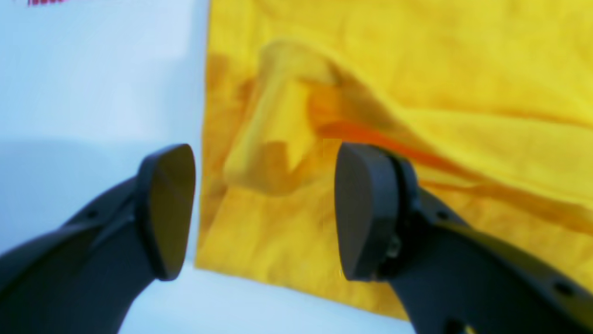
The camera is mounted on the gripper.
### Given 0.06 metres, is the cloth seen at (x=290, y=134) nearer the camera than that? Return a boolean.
false

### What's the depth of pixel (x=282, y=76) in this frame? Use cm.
The camera is 11.3 centimetres from pixel (x=282, y=76).

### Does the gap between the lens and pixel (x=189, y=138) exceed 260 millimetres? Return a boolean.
false

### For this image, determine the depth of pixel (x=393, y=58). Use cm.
That's 15.6 centimetres.

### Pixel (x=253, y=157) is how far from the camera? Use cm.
It's 12.2 centimetres away.

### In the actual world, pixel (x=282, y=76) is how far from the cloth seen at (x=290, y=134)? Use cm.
approx 2.1 centimetres

